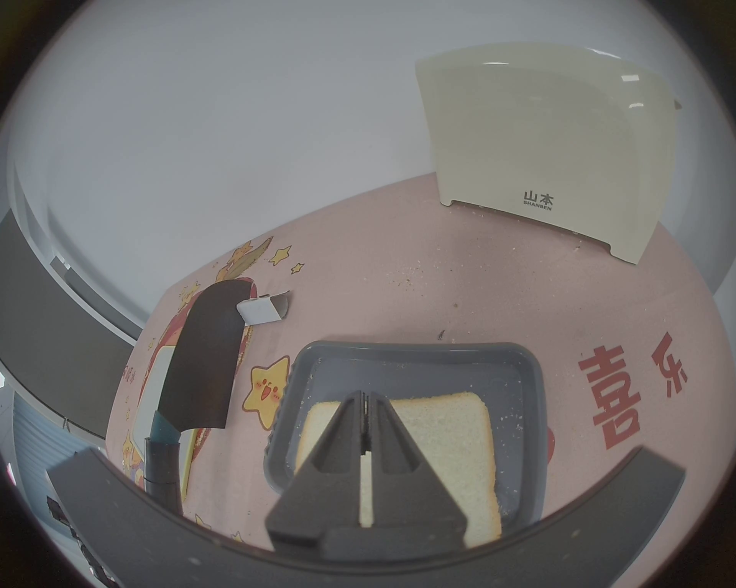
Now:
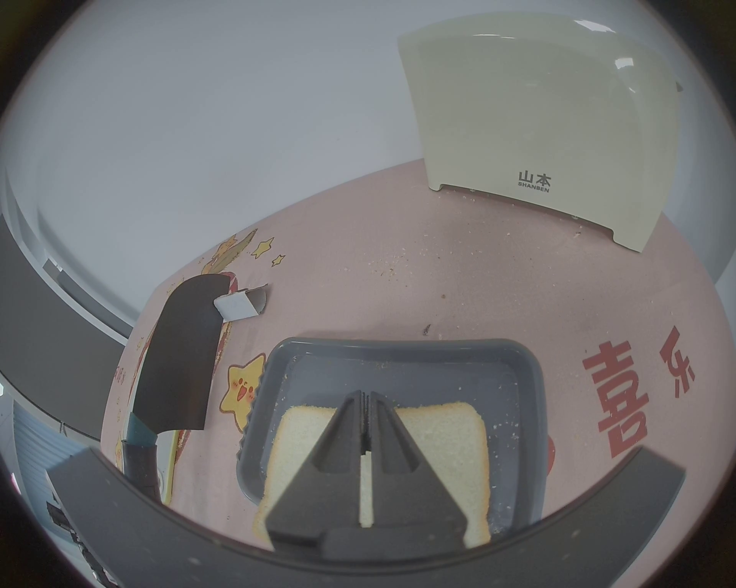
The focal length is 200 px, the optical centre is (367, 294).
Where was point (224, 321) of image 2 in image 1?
[246, 325]
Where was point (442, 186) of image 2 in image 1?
[453, 202]
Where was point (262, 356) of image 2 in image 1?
[286, 358]
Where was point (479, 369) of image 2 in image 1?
[487, 369]
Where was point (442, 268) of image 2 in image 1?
[454, 280]
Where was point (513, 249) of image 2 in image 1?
[518, 262]
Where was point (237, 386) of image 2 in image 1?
[261, 386]
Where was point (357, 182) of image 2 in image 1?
[370, 194]
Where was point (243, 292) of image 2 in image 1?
[267, 298]
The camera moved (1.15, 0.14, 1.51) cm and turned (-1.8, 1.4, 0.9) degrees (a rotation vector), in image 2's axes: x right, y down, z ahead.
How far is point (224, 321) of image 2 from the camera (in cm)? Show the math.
Same point in image 1: (246, 325)
Lens distortion: too large to triangulate
Depth ≈ 18.4 cm
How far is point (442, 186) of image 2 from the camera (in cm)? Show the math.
Same point in image 1: (453, 202)
Lens distortion: too large to triangulate
Depth ≈ 19.3 cm
